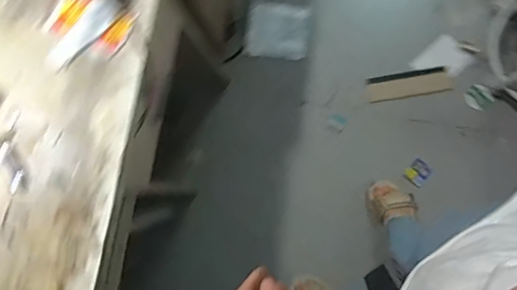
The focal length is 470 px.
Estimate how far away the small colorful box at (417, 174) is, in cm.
126.3
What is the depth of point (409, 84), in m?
1.29
